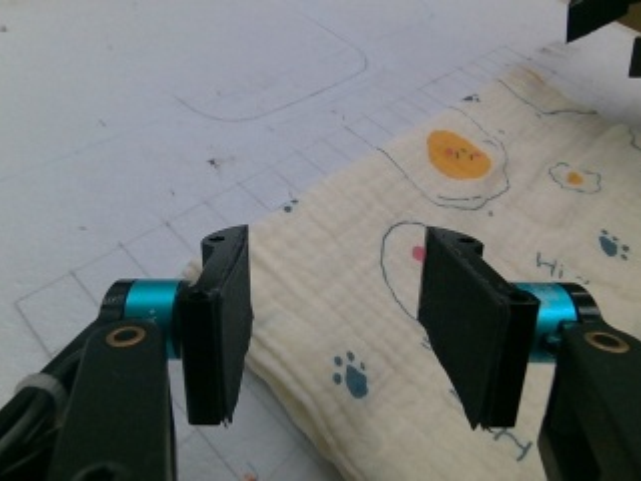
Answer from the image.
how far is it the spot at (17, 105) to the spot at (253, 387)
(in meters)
0.176 meters.

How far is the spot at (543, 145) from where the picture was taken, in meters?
0.271 meters.

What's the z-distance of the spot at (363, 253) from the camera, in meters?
0.185 meters.

